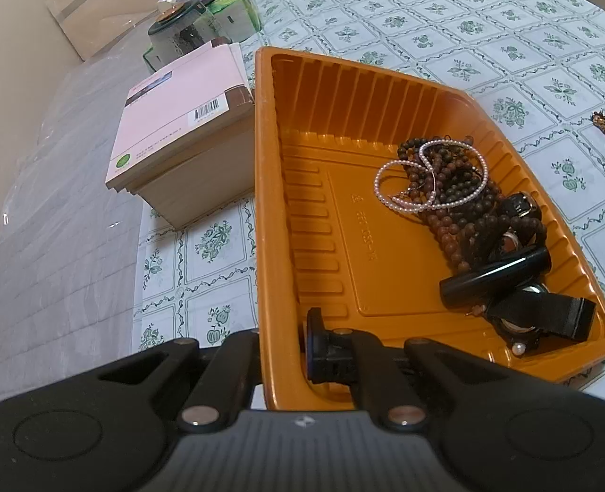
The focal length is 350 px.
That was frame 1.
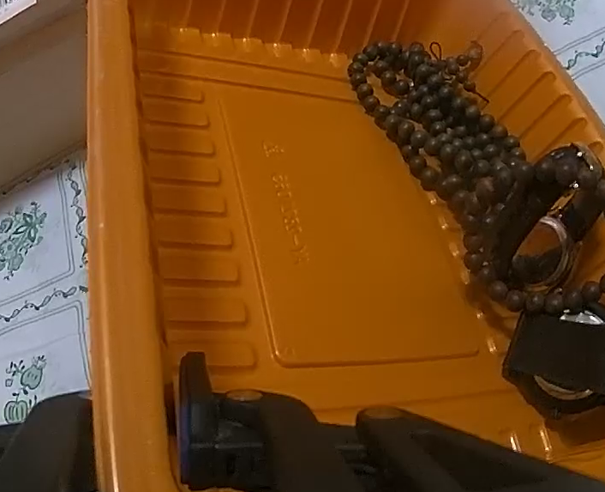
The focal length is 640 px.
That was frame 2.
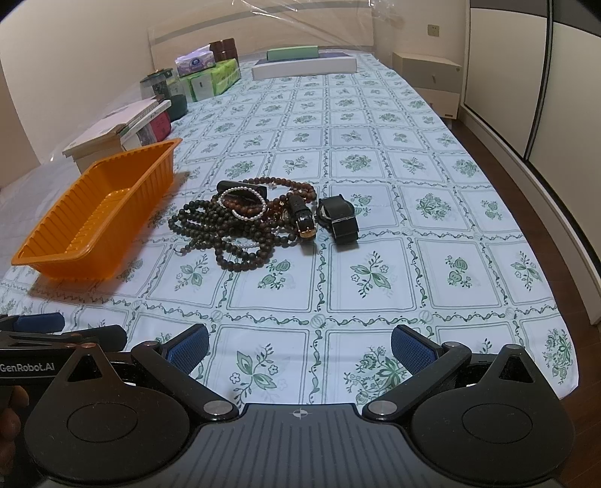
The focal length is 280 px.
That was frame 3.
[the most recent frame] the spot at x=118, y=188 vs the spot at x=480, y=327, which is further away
The spot at x=118, y=188.
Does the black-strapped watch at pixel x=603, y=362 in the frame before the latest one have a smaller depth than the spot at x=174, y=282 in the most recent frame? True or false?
True.
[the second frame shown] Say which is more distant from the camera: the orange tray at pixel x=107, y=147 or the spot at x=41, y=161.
The spot at x=41, y=161.
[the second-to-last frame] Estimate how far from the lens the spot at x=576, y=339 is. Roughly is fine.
209 mm.
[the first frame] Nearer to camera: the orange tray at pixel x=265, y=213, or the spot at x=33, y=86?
The orange tray at pixel x=265, y=213.
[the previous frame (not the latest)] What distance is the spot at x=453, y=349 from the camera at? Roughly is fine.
234 mm.
